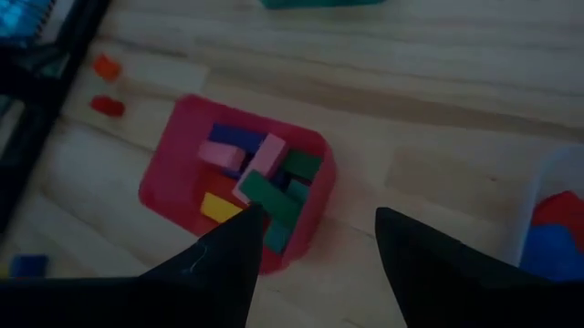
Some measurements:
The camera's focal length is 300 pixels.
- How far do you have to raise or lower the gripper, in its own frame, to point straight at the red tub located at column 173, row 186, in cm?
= 8.6 down
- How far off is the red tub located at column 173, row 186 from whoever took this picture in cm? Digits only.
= 34.0
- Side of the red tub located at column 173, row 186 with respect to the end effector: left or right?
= left
